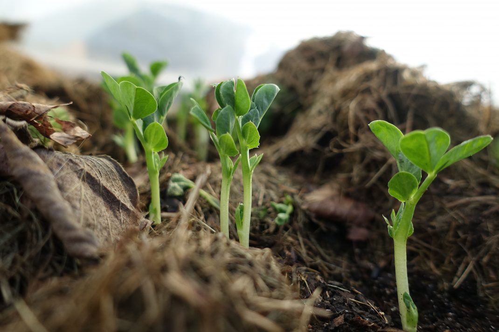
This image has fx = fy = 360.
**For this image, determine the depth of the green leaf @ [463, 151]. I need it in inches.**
~5.7 in

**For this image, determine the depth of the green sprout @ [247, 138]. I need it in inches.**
~6.5 in

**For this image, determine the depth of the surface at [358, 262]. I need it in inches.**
~8.5 in

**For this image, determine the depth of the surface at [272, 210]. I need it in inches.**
~8.9 in

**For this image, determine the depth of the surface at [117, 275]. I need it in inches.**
~4.4 in

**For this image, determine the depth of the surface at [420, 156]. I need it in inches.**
~5.7 in

